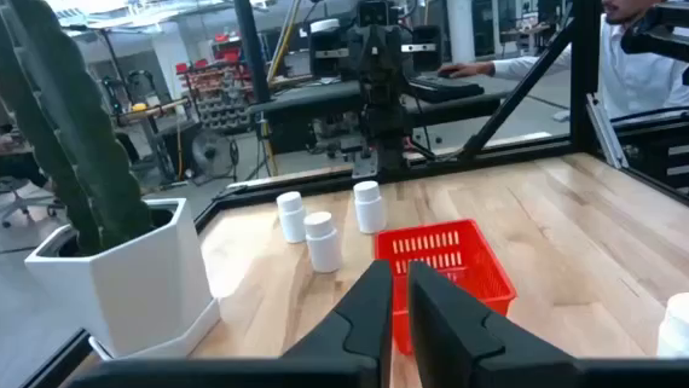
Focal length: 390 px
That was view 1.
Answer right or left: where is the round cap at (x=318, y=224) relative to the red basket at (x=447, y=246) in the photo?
Left.
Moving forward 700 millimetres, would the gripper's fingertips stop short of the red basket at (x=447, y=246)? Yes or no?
No.
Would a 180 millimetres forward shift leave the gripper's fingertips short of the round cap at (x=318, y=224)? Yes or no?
Yes.
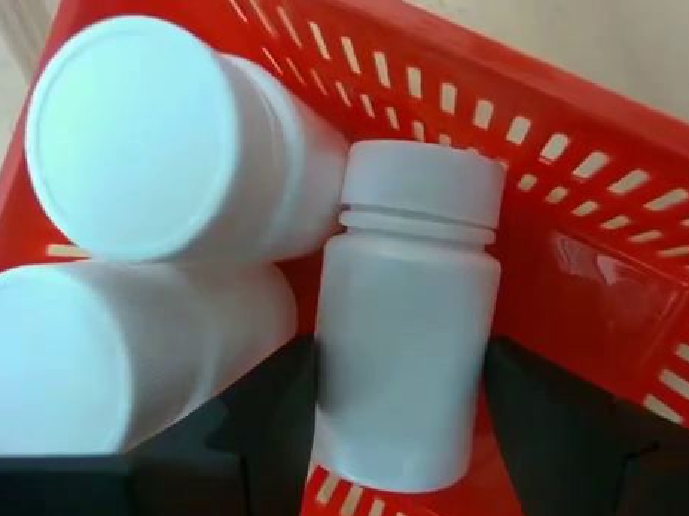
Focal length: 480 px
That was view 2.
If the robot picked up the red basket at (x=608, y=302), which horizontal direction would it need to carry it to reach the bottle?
Left.
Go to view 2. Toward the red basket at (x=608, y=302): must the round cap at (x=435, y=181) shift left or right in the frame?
Right.
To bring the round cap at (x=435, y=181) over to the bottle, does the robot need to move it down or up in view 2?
Down.
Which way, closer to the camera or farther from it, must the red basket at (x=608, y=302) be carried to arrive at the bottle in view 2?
Closer.
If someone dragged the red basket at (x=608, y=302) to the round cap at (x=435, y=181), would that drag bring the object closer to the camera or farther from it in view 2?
Closer.
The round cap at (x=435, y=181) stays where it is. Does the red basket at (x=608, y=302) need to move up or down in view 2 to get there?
Up.
